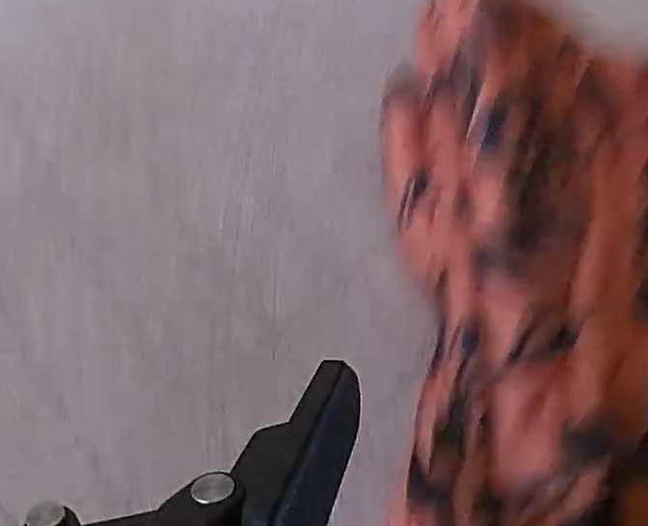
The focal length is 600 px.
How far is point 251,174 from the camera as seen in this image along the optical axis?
0.223 meters

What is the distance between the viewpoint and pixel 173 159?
0.723ft

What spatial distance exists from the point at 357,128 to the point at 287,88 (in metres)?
0.036

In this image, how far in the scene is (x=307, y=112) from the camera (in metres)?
0.243

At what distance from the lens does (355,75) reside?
0.258 metres

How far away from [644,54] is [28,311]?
0.360 metres

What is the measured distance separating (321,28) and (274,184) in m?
0.096

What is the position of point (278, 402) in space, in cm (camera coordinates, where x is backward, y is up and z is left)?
(-17.8, -4.2, 1.5)

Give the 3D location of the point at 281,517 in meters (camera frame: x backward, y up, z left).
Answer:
(-0.079, -0.035, 0.008)

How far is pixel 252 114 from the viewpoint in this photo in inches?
9.35

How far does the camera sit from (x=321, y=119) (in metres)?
0.243

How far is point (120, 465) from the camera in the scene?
0.532 ft

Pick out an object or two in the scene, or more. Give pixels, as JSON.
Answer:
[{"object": "pale pink sofa seat", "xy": [68, 231]}]

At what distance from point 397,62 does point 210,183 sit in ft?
0.365

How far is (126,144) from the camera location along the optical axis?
221mm
